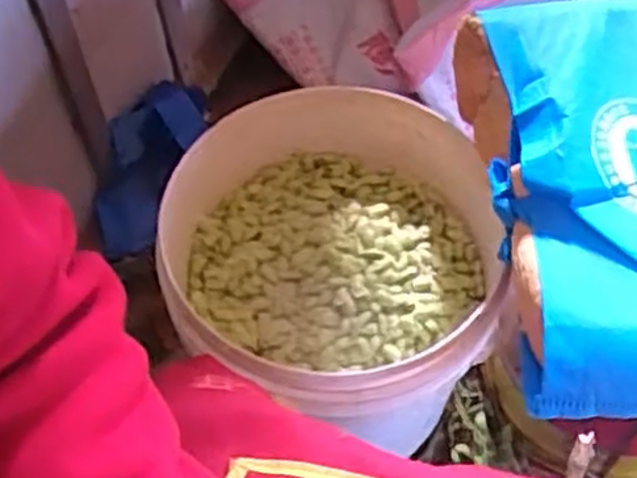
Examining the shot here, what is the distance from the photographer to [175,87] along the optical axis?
99.6 cm

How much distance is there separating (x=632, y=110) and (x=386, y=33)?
1.889 ft

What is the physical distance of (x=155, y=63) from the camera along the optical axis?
99.2cm

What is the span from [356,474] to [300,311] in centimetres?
28.7

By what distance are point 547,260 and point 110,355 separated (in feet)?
0.981

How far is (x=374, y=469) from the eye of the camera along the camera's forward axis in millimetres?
407

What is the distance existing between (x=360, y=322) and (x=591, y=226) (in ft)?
0.669

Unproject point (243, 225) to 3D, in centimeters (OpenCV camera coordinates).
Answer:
(-6.1, -1.0, 74.5)

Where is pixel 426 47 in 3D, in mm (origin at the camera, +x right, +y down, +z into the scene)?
(118, -203, 923)

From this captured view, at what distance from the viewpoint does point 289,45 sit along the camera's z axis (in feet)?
3.457

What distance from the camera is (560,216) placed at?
56.0 centimetres

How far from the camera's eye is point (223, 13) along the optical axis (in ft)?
3.443

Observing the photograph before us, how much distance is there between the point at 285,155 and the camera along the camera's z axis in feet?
2.526

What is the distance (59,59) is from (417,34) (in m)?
0.361

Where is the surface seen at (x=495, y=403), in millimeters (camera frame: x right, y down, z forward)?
(187, 173, 879)

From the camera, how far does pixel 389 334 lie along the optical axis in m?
0.676

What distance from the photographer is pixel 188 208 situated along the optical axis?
725 millimetres

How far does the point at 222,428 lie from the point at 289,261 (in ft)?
0.904
